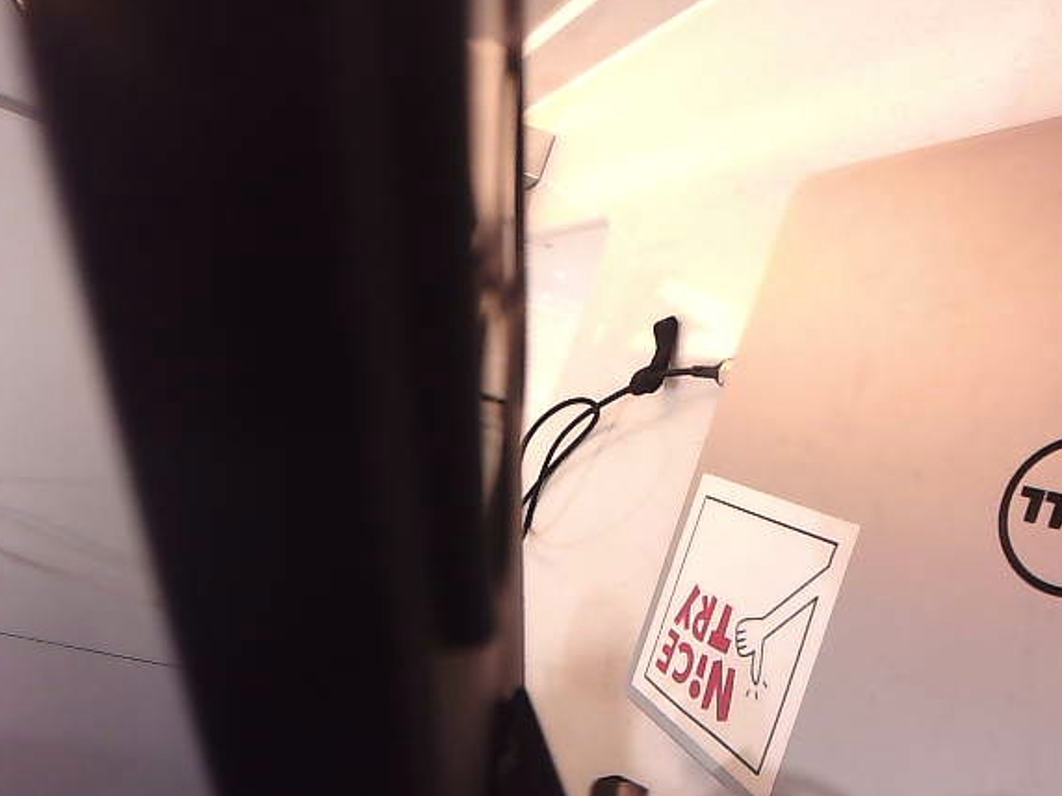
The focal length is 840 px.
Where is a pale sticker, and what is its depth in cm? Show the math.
Position in the image: (743, 628)
Endpoints: (692, 754), (779, 497)
Apparent span = sqrt((779 - 692)^2 + (754 - 497)^2) = 271 px
Actual span ≈ 9.6 cm
Distance = focal length * actual span / apparent span = 840 * 9.6 / 271 = 29.8 cm
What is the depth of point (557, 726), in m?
0.426
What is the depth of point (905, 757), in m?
0.224
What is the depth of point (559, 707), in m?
0.429
